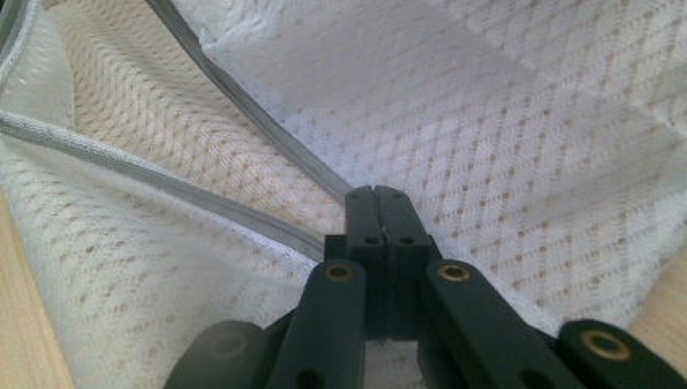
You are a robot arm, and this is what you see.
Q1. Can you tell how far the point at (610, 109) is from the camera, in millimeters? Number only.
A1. 114

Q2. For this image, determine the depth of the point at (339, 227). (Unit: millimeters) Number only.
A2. 115

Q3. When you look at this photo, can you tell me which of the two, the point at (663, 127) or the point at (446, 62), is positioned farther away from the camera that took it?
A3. point at (446, 62)

